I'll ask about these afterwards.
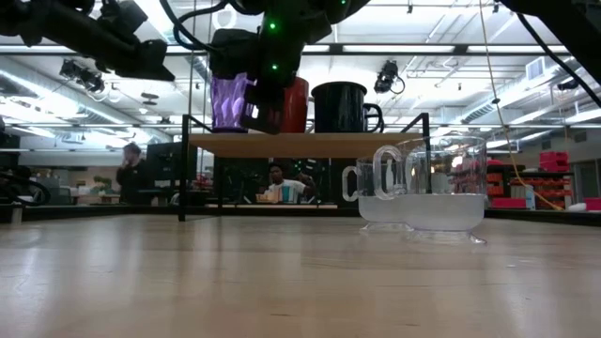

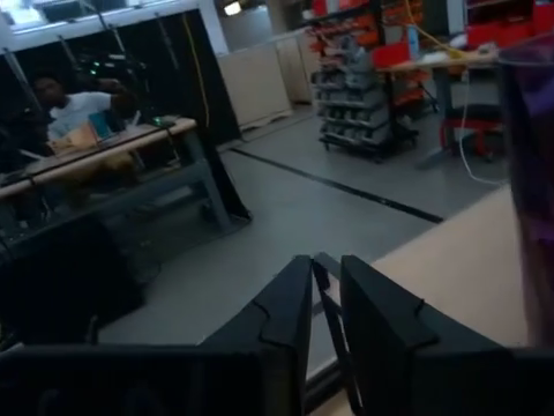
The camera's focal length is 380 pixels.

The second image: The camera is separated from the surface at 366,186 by 2.59 m.
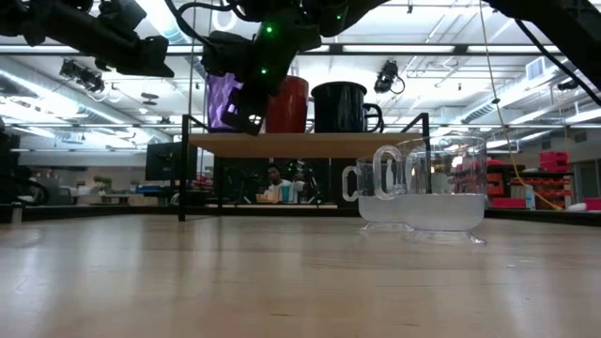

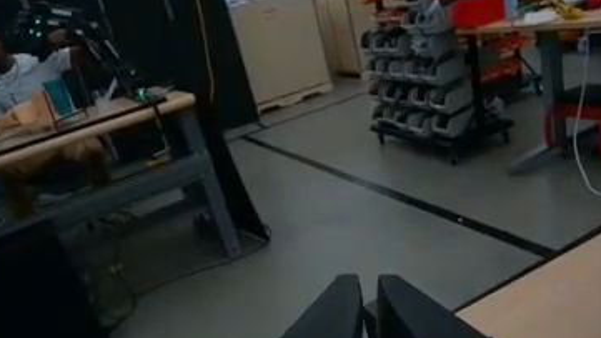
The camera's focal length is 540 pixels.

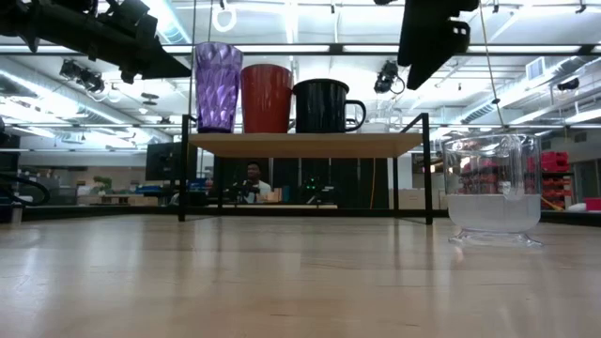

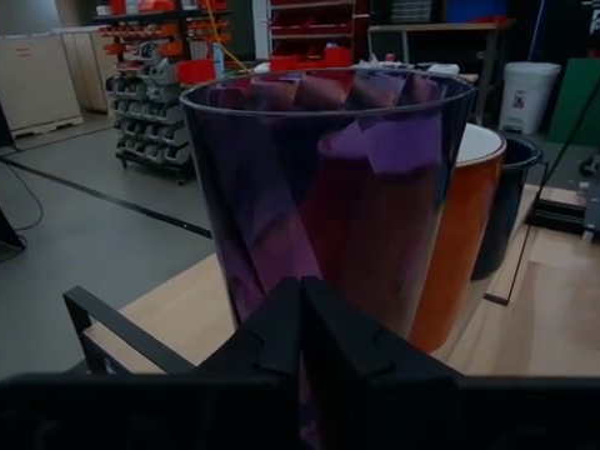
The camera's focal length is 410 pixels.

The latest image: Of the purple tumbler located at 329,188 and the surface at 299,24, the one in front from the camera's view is the purple tumbler located at 329,188.
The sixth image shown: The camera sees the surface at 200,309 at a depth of 0.43 m.
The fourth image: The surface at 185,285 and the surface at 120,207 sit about 0.47 m from each other.
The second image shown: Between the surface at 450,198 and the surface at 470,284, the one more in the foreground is the surface at 470,284.
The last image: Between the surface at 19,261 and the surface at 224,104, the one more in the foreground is the surface at 224,104.
